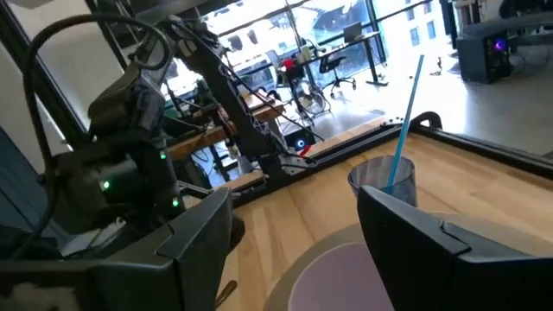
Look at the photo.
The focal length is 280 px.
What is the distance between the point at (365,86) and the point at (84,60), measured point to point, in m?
About 4.058 m.

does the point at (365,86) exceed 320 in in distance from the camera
no

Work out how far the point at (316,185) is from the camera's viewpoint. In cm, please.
Around 65.4 cm.

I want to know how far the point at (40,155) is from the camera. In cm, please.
Looks like 329.4 cm.

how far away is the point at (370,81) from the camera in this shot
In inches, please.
The point at (370,81) sits about 183.3 in away.

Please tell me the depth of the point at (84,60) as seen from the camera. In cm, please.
Estimated at 354.3 cm.

